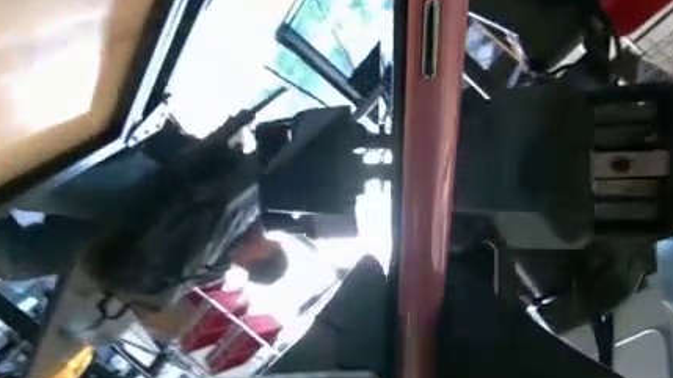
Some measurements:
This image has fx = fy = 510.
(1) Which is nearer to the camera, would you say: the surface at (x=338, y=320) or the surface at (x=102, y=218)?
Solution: the surface at (x=338, y=320)
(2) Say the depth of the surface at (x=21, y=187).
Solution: 53.0 cm
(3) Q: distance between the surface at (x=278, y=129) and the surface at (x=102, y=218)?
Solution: 90.1 cm
